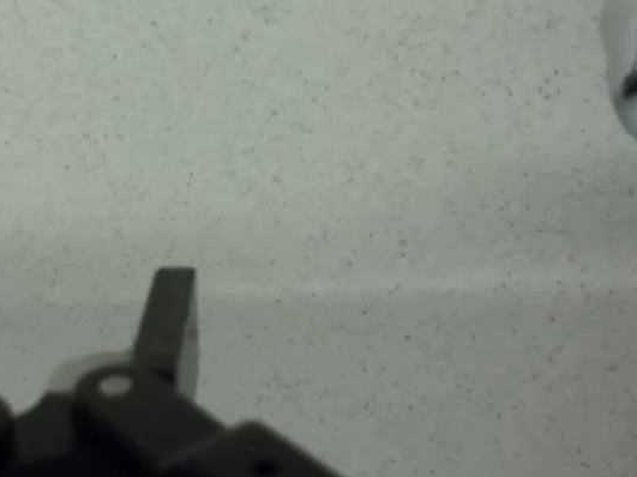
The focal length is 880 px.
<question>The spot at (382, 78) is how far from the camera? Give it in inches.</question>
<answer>Roughly 12.1 inches from the viewpoint.</answer>
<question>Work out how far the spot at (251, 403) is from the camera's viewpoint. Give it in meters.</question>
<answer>Roughly 0.348 meters from the viewpoint.</answer>
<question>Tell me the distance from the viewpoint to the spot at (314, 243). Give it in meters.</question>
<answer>0.369 meters from the camera.</answer>
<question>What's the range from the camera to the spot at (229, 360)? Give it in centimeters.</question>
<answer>It's about 36.7 centimeters away.</answer>
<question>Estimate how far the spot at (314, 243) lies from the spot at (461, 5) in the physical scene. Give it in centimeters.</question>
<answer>About 12.5 centimeters, straight-line.</answer>
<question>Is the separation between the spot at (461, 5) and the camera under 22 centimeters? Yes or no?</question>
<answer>No.</answer>
